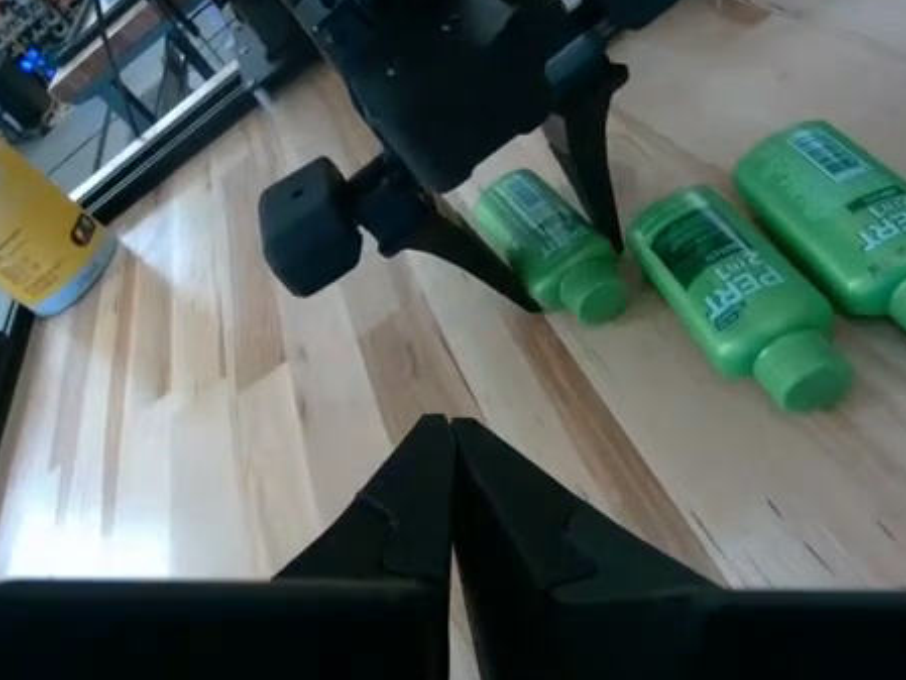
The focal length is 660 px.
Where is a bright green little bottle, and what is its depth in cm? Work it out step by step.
Position in the image: (559, 257)
Opposite edges: (522, 281), (584, 219)
Apparent span = √((584 - 522)² + (281 - 219)²) = 88 px
Physical span ≈ 3.6 cm
Depth = focal length × physical span / apparent span = 660 × 3.6 / 88 = 27.0 cm
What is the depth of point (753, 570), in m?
0.19
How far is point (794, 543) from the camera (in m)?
0.19
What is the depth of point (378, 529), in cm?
6.7
